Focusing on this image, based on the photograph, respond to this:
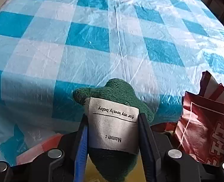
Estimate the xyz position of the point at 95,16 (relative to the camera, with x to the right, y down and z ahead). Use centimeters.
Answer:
(-2.6, -11.4, 26.4)

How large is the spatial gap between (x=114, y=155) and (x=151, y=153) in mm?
29

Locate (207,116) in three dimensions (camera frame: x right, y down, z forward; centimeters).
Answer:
(8.4, 2.4, 14.7)

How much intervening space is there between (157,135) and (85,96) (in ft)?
0.176

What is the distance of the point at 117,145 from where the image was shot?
0.340 feet

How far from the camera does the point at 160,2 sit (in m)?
0.384

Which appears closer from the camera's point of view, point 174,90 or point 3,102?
point 3,102

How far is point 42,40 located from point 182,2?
39.9 centimetres

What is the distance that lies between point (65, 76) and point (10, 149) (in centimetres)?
12.9

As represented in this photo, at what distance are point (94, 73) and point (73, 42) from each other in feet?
0.178

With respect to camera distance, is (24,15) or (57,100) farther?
(24,15)

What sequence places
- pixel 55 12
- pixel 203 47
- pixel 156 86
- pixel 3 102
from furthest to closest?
1. pixel 203 47
2. pixel 55 12
3. pixel 156 86
4. pixel 3 102

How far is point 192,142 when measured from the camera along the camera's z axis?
136 millimetres

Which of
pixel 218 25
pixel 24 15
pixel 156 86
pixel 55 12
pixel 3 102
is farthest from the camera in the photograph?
pixel 218 25

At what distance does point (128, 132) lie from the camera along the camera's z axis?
10.8 cm

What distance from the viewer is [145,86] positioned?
7.71 inches

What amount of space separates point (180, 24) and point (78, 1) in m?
0.201

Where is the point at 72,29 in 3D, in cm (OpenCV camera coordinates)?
(-5.2, -8.1, 22.9)

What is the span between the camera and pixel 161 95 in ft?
0.632

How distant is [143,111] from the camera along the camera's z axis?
12.5 cm

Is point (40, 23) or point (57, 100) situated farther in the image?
point (40, 23)

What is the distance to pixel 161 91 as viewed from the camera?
7.73 inches

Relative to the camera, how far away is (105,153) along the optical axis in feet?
0.341
